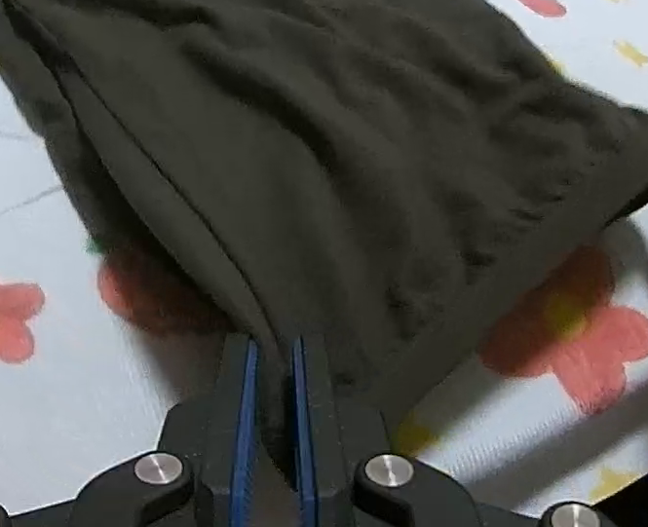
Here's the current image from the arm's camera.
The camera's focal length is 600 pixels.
**Find the black pants and give the pixel.**
(x=290, y=80)

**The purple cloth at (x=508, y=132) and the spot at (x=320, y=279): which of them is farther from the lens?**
The camera can't see the purple cloth from here.

